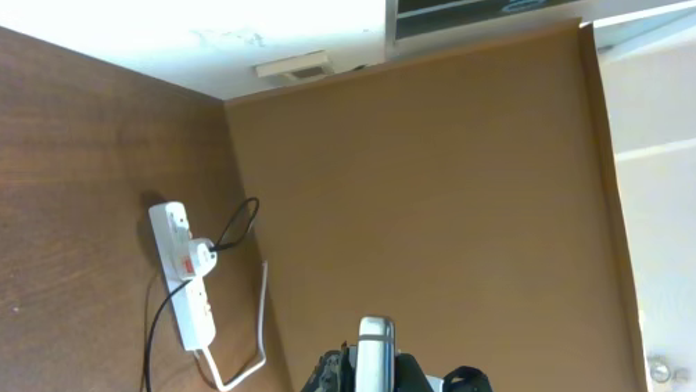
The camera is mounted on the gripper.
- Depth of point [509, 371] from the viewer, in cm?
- ~96.1 cm
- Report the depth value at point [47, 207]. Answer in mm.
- ~443 mm
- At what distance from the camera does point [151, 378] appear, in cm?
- ~53.6 cm
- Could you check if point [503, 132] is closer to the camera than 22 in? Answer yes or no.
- no
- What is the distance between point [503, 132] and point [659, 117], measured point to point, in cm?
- ~153.4 cm
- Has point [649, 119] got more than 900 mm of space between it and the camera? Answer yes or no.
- yes
